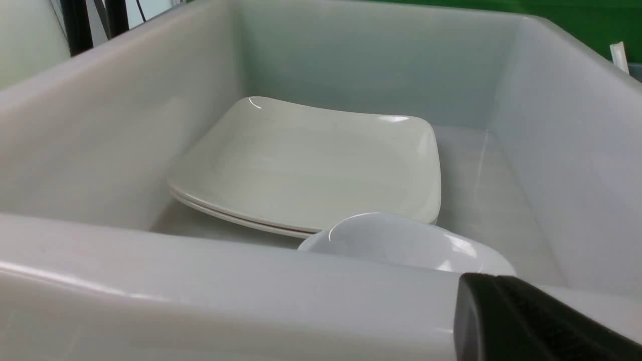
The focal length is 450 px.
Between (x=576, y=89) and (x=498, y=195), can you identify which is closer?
(x=576, y=89)

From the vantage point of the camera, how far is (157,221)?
1.289 ft

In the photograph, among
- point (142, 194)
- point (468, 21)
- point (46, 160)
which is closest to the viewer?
point (46, 160)

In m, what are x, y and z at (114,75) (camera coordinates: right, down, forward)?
(-0.150, -0.080, 0.329)

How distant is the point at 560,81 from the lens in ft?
1.421

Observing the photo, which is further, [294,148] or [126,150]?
[294,148]

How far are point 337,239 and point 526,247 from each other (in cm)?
19.7

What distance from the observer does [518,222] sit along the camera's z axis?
42.9cm

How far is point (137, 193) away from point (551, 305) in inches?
13.13

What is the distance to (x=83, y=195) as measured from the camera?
0.988 feet

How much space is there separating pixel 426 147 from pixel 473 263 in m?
0.218

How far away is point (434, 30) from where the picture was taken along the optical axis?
0.556 metres

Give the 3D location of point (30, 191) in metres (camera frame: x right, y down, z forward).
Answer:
(-0.164, 0.003, 0.256)

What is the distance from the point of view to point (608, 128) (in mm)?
342

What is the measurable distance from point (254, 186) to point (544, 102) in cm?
30.2

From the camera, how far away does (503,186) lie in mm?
484

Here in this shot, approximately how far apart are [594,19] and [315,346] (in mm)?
641

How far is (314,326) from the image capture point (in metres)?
0.134

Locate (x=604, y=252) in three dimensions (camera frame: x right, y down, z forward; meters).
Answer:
(0.199, 0.047, 0.320)

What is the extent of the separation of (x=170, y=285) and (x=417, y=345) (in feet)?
0.255

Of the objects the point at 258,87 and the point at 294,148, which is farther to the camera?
the point at 258,87

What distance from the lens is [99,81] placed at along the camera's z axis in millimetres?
313

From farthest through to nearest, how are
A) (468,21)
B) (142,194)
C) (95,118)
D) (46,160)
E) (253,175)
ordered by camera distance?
(468,21) → (253,175) → (142,194) → (95,118) → (46,160)
